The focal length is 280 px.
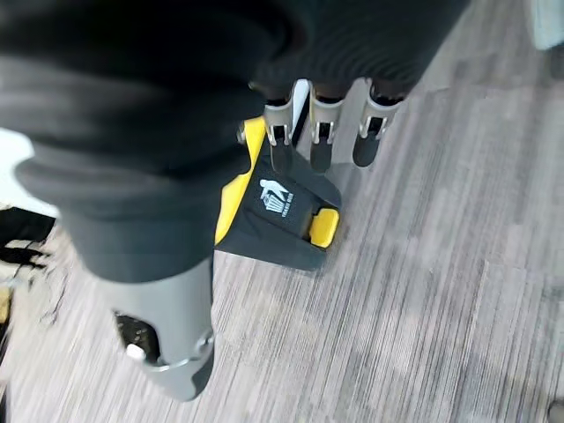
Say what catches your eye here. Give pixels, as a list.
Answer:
- can (279, 217)

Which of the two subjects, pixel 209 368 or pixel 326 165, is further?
pixel 326 165

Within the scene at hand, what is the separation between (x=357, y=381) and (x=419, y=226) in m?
0.382

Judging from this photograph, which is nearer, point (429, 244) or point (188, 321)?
point (188, 321)

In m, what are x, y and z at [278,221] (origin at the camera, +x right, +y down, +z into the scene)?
(0.020, -0.005, 0.661)

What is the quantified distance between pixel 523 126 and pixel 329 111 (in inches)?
26.93

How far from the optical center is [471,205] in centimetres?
59.7

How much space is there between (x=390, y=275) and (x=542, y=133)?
413 mm

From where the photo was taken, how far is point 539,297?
0.485 metres

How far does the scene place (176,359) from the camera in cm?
7.4

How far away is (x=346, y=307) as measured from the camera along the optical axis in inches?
27.46

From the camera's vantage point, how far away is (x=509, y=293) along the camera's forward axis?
0.513m

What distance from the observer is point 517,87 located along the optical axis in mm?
611

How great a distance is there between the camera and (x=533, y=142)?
0.563 metres

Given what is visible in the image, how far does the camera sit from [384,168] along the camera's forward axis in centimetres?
75.2

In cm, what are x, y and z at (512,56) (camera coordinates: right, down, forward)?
(55.9, -38.3, 63.7)

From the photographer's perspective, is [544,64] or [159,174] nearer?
[159,174]

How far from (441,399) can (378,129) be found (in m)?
0.596
